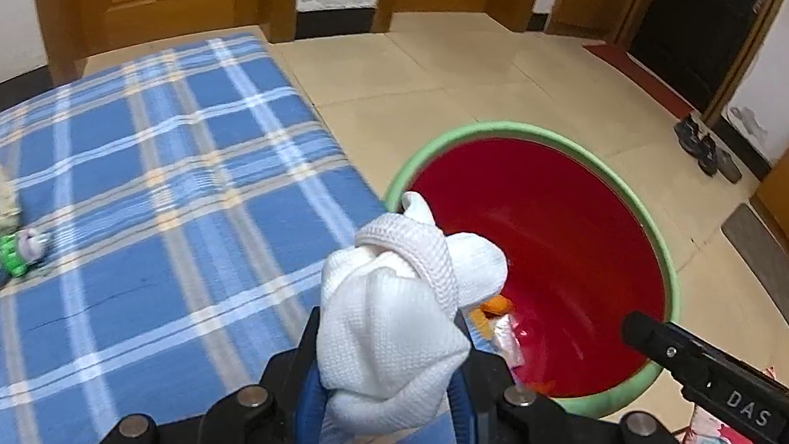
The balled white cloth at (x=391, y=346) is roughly 4.1cm across.
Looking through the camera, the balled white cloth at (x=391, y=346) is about 8.6cm away.
